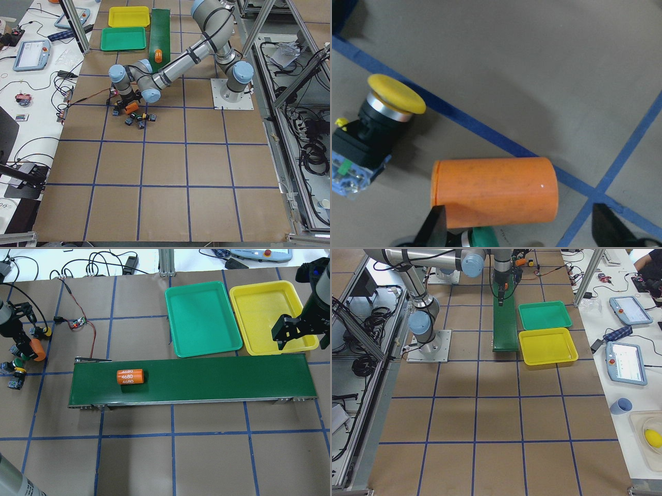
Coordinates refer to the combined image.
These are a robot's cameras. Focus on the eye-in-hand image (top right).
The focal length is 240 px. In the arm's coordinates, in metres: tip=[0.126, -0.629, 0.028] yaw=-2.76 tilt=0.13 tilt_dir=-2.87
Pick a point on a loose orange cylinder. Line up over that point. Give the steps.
Loose orange cylinder: at (494, 189)
Going straight down, the gripper lands at: (516, 210)
Error right in the picture ≈ -0.016 m
Error up in the picture ≈ 0.017 m
Picture right, in the arm's axes = (cos(yaw), sin(yaw)) = (cos(-2.76), sin(-2.76)) = (-0.928, -0.372)
Picture up, in the arm's axes = (-sin(yaw), cos(yaw)) = (0.372, -0.928)
Move = error right × picture right + error up × picture up = -0.016 × (-0.928, -0.372) + 0.017 × (0.372, -0.928) = (0.021, -0.010) m
Goal = tip + move = (0.126, -0.629) + (0.021, -0.010) = (0.147, -0.639) m
Distance to move = √(0.021² + (-0.010)²) = 0.023 m
Lined up before moving (within 0.02 m)? 0.023 ≥ 0.02, so no
